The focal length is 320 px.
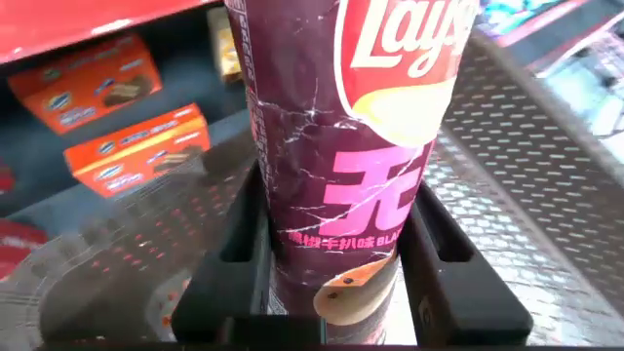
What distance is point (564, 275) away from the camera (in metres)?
0.290

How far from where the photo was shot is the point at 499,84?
0.842 ft

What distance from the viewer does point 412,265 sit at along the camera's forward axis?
90 mm

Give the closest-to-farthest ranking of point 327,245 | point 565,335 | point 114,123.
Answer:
point 327,245, point 565,335, point 114,123

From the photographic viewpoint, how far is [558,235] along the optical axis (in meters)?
0.283

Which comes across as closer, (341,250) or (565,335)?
(341,250)

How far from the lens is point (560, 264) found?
292mm

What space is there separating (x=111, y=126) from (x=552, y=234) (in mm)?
611

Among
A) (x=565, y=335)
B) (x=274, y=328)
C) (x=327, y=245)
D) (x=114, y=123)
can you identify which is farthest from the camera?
(x=114, y=123)

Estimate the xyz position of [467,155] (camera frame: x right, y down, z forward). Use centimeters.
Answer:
(15.4, -1.8, 31.1)

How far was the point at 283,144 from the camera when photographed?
70mm

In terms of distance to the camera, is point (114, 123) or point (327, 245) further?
point (114, 123)

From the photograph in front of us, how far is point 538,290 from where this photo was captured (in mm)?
284

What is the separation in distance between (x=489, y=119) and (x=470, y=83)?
0.036m

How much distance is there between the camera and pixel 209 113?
570 millimetres

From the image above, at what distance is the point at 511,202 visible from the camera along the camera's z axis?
0.298 m

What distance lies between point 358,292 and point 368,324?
21mm

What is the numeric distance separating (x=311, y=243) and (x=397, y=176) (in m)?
0.029

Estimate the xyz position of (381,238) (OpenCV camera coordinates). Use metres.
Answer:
(0.020, 0.018, 0.087)

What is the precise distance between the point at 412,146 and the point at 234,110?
54.2 centimetres

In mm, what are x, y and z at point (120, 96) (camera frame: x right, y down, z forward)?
(-317, -131, 539)

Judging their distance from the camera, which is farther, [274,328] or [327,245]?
[327,245]
